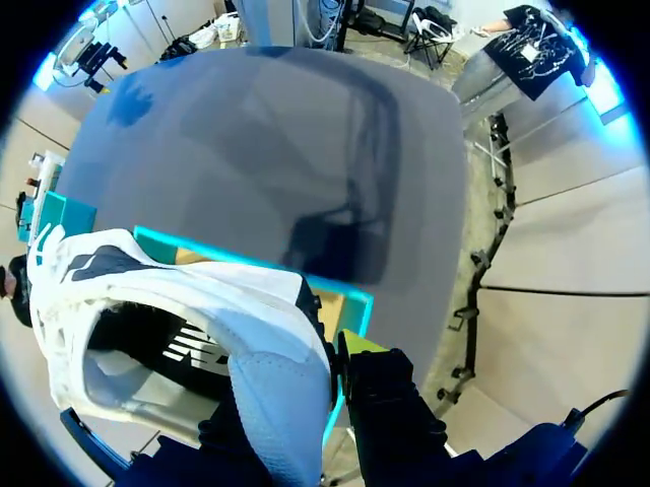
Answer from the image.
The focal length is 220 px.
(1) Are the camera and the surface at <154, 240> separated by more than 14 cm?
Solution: Yes
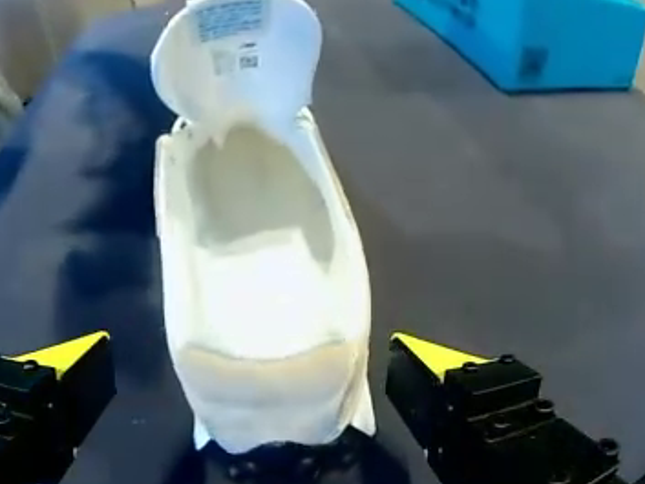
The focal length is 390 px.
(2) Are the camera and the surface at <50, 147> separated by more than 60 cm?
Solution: No
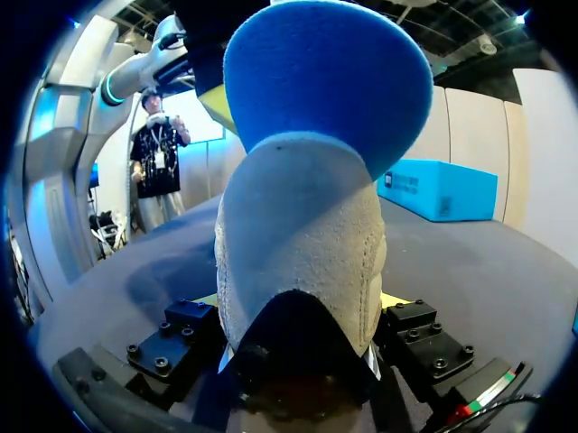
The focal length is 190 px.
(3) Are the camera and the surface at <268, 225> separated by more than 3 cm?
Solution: Yes
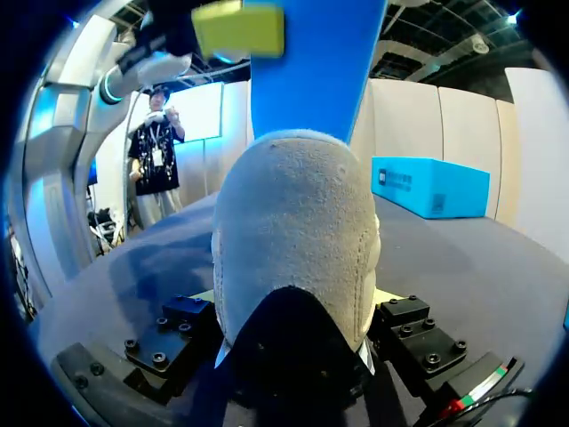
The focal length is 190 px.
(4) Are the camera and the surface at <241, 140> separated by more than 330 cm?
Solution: No
